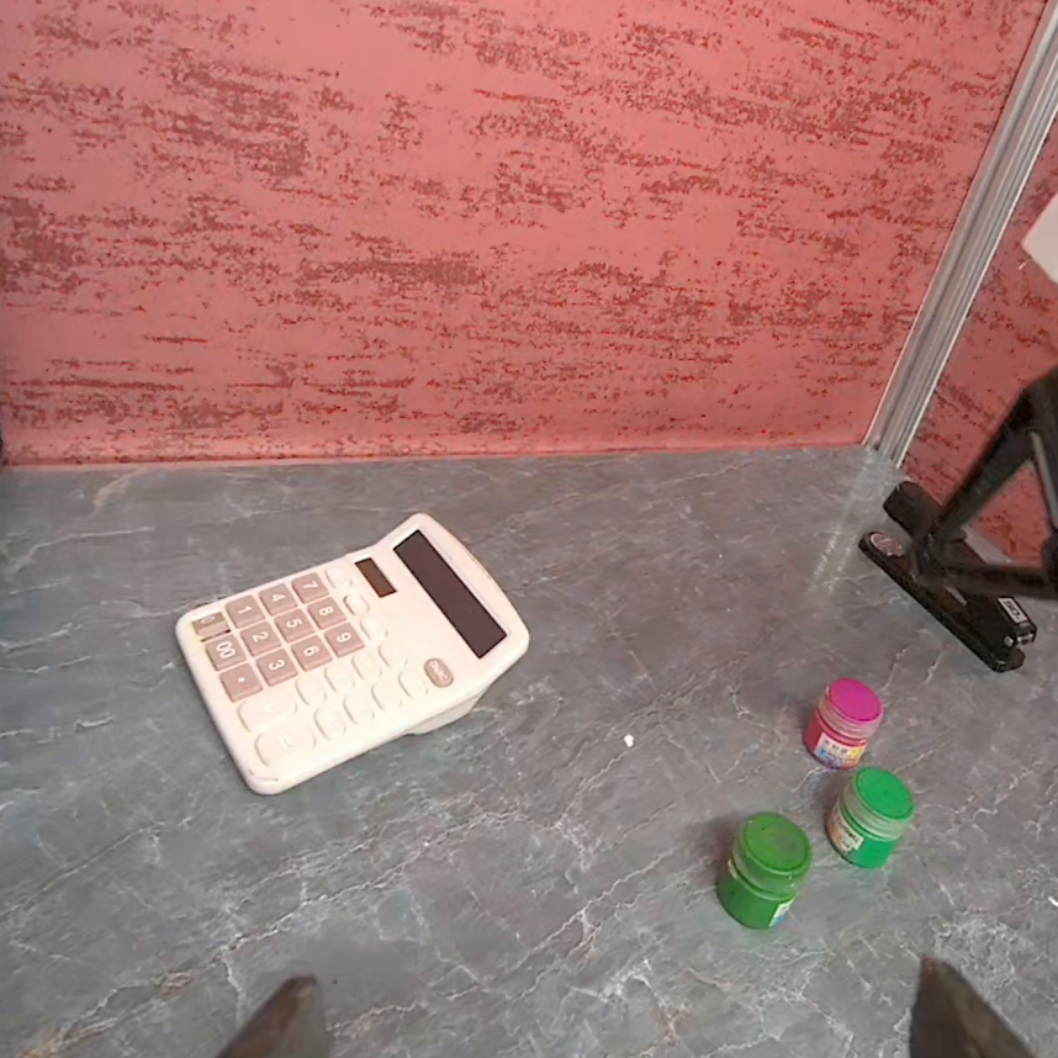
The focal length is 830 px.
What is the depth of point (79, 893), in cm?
31.2
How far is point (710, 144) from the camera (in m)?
0.632
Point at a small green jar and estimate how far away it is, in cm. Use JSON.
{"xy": [762, 876], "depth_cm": 36.0}
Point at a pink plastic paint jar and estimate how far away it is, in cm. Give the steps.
Pixel: (844, 721)
Endpoints: (823, 764), (863, 684)
Apparent size = sqrt((863 - 823)^2 + (764 - 684)^2) = 89 px
True size ≈ 4.7 cm
Distance = focal length * true size / apparent size = 830 * 4.7 / 89 = 43.8 cm
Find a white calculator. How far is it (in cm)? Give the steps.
Pixel: (350, 655)
Endpoints: (209, 712), (500, 590)
Apparent size = sqrt((500 - 209)^2 + (712 - 590)^2) = 316 px
True size ≈ 14.7 cm
Distance = focal length * true size / apparent size = 830 * 14.7 / 316 = 38.6 cm
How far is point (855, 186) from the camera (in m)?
0.717
